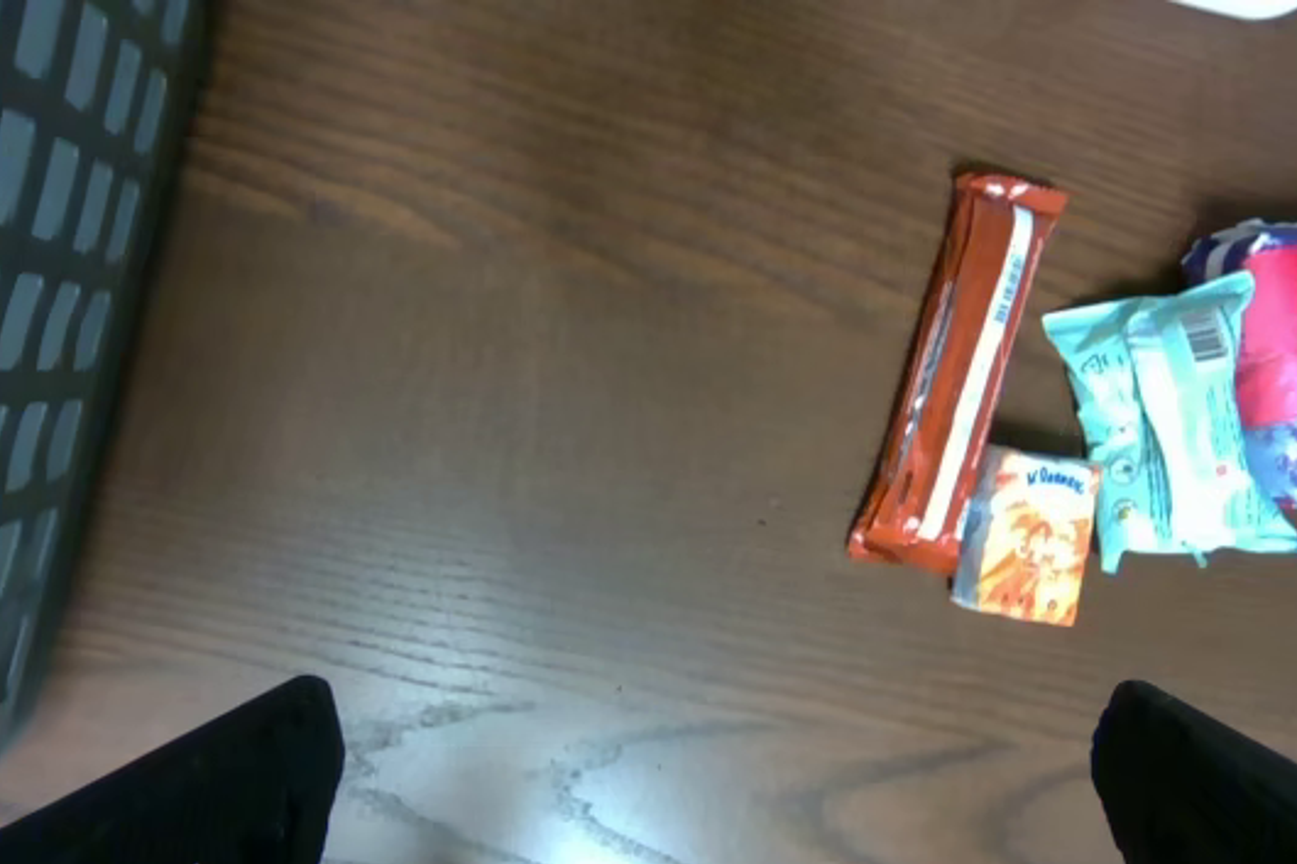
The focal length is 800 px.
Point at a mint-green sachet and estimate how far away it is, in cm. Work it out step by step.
Location: (1151, 346)
Endpoints: (1147, 297), (1194, 555)
Apparent size = √((1194 − 1147)² + (555 − 297)²) = 262 px
Physical size ≈ 11.7 cm
Depth = focal length × physical size / apparent size = 800 × 11.7 / 262 = 35.7 cm
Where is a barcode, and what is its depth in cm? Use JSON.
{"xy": [1200, 321], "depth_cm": 33.9}
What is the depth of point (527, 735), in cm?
33.7
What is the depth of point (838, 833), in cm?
36.7
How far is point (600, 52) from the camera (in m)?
0.329
